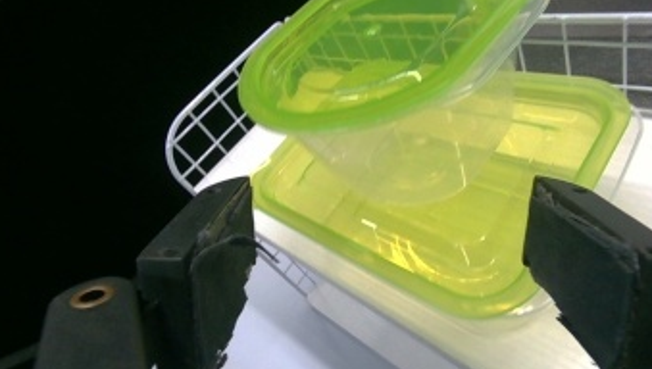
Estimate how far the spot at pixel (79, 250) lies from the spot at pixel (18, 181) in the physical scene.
Approx. 23.2 centimeters
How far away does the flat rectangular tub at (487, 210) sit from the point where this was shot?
Approx. 15.6 centimeters
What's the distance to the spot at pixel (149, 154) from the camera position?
Approx. 117.6 centimeters
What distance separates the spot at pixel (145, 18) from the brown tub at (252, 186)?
I don't see a brown tub.
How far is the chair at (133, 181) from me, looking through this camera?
I don't see a chair.
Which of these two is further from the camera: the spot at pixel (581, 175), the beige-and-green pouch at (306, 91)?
I don't see a beige-and-green pouch.
